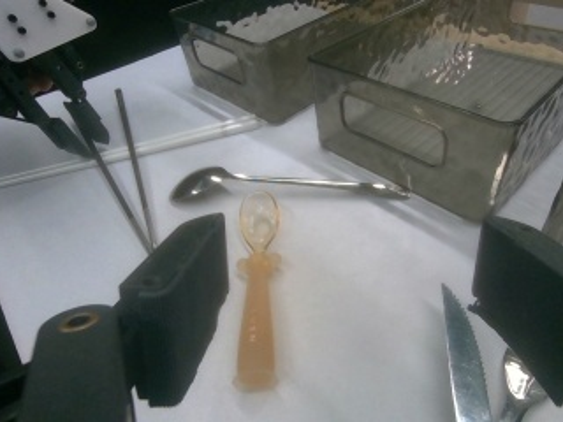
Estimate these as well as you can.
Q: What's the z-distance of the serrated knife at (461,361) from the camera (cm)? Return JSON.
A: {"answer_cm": 16.4}
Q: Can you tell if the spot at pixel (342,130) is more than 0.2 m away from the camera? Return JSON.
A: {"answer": true}
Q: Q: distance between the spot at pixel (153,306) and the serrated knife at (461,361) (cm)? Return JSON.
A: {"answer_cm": 15.1}
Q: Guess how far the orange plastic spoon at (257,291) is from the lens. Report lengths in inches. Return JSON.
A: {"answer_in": 8.6}
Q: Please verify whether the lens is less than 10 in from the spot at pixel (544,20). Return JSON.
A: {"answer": false}
